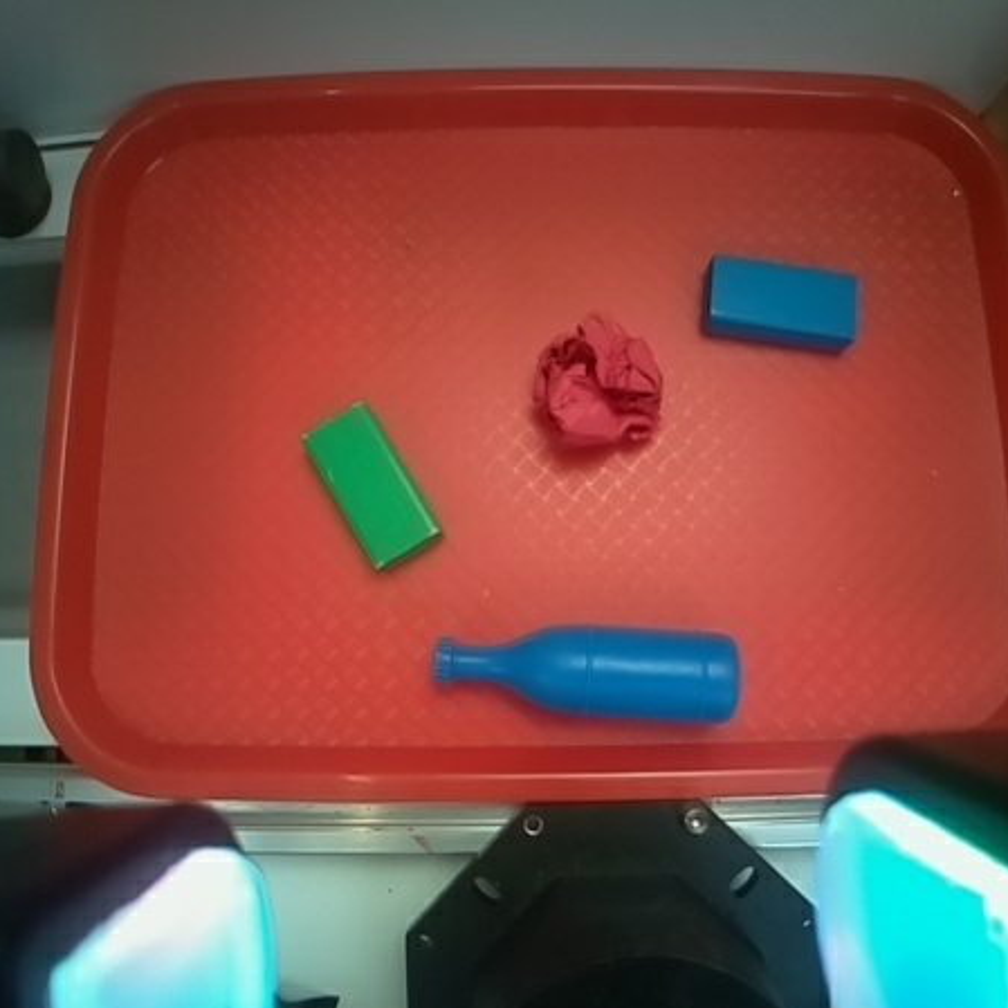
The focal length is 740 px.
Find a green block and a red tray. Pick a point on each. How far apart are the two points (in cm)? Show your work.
Green block: pixel (373, 483), depth ≈ 27.9 cm
Red tray: pixel (544, 122), depth ≈ 30.6 cm
Difference across the image ≈ 16.8 cm
Depth difference = 30.6 − 27.9 = 2.7 cm
Straight-line distance = √(difference across the image² + depth difference²) = √(16.8² + 2.7²) = 17.0 cm
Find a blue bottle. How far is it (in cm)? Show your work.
Location: (600, 672)
Opposite edges: (433, 664), (740, 681)
Span in the image = √((740 − 433)² + (681 − 664)²) = 307 px
Real span ≈ 11.0 cm
Depth = focal length × real span / span in the image = 740 × 11.0 / 307 = 26.5 cm
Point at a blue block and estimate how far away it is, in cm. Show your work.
Location: (784, 301)
Opposite edges: (706, 294), (859, 316)
Span in the image = √((859 − 706)² + (316 − 294)²) = 155 px
Real span ≈ 6.3 cm
Depth = focal length × real span / span in the image = 740 × 6.3 / 155 = 30.1 cm
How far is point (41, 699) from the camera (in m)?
0.265
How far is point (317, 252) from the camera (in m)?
0.299
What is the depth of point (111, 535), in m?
0.286
